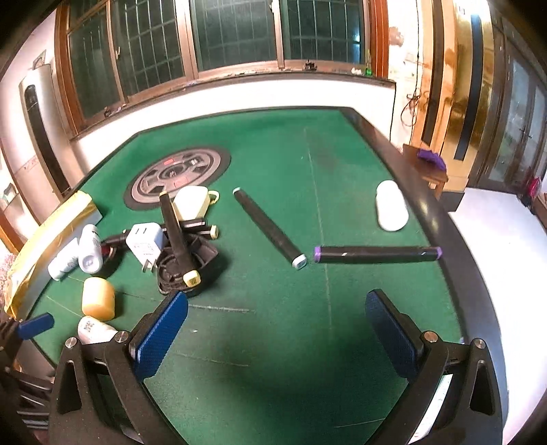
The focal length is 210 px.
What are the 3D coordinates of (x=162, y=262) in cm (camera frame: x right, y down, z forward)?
(-11.0, 3.0, 18.2)

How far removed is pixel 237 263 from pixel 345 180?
20.2 centimetres

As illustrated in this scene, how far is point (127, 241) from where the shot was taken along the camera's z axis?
0.589ft

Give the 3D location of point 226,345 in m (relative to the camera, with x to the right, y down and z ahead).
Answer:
(-0.040, 0.094, 0.152)

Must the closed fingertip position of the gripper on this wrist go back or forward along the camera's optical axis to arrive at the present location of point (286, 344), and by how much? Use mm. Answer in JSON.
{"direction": "forward", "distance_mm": 21}

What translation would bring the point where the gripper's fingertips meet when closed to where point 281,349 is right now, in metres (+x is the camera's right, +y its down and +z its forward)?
(0.004, 0.057, 0.018)

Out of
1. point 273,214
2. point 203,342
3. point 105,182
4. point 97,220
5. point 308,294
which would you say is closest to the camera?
point 203,342

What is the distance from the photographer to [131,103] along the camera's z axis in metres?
1.135

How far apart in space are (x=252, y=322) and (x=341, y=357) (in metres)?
0.079

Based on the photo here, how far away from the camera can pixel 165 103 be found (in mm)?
1145

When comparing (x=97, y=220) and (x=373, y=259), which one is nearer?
(x=373, y=259)

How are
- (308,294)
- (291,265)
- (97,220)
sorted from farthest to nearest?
(97,220) → (291,265) → (308,294)

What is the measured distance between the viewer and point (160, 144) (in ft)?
1.693

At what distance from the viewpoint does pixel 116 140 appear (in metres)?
1.277

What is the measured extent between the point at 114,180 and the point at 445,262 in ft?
2.137

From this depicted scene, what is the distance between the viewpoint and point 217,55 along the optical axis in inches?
40.99

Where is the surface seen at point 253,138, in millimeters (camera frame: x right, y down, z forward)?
(-50, -212, 448)

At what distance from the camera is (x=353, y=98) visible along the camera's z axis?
113.5 cm

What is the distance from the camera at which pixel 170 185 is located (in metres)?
0.334

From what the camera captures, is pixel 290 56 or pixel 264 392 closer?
pixel 264 392

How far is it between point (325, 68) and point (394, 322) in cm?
150.8

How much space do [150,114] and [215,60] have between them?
24.06 inches

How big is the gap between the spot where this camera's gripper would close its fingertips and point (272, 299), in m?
0.057

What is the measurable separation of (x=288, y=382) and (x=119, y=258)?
0.249 meters

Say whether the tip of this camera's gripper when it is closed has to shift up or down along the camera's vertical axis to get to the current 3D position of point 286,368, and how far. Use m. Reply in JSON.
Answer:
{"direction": "down", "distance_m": 0.068}

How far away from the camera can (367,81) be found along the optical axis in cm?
103.7

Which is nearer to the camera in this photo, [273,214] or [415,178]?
[273,214]
